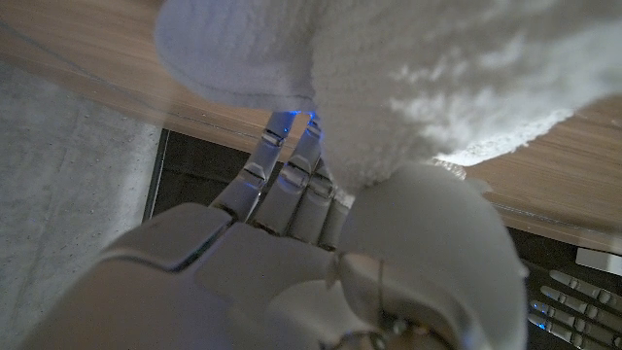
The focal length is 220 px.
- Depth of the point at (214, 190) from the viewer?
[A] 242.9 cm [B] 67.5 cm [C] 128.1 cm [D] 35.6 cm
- [B]
